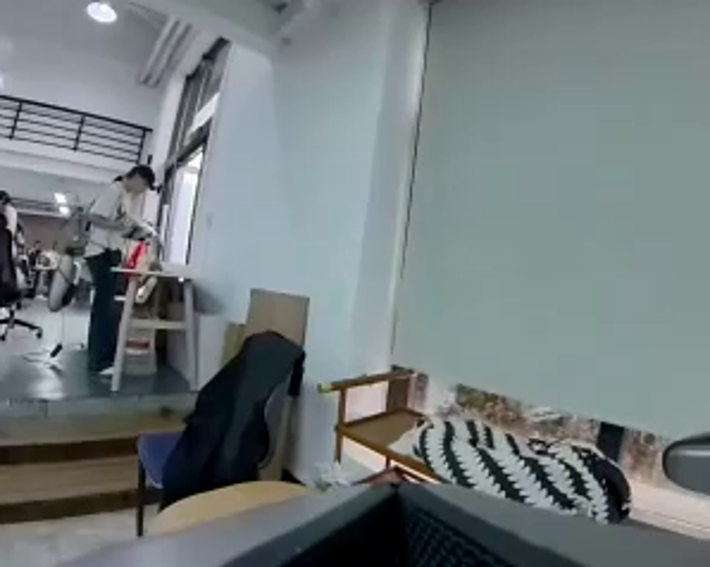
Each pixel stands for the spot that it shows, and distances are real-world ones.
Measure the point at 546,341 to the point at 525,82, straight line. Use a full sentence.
The straight-line distance between the point at 546,341 and the point at 525,82 is 95.6 centimeters.

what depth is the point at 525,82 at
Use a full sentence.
As far as I can tell, the point at 525,82 is 116.5 centimeters from the camera.

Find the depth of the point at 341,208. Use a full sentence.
The distance from the camera to the point at 341,208 is 154.9 centimeters.

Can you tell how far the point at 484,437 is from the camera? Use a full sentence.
The distance from the camera to the point at 484,437 comes out to 81.7 centimeters.

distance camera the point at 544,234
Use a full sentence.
The point at 544,234 appears at a camera distance of 107.6 centimeters.

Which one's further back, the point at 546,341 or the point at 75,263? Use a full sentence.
Between the point at 546,341 and the point at 75,263, the one lying at greater depth is the point at 75,263.

